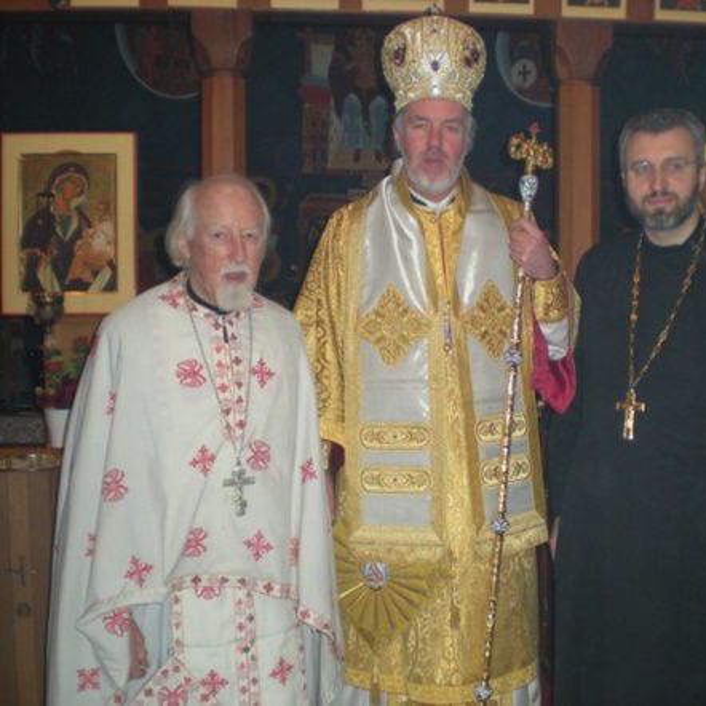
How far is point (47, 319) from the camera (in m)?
4.160
